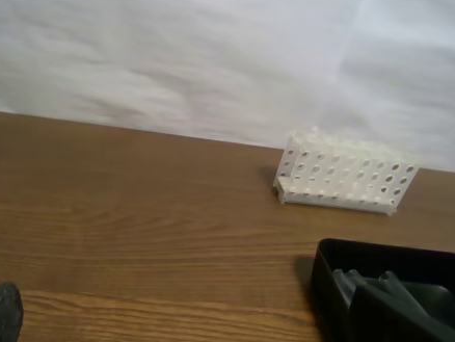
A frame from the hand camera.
gap fingertips the perforated white block: 43.9cm
